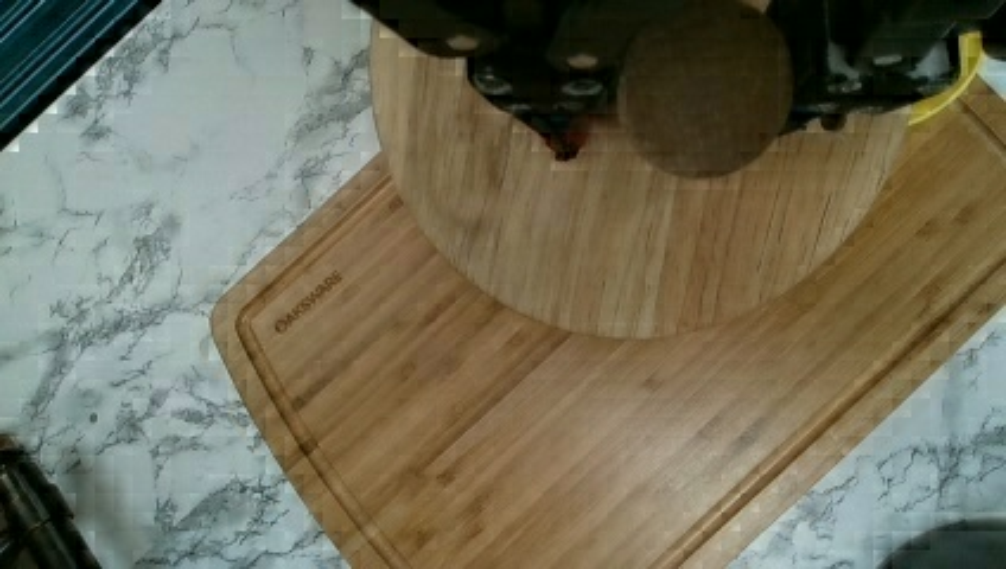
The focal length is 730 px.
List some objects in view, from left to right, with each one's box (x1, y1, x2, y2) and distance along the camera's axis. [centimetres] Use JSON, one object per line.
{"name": "black plastic object", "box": [0, 0, 161, 149], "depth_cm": 53.4}
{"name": "rectangular wooden cutting board", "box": [214, 85, 1006, 569], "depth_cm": 40.4}

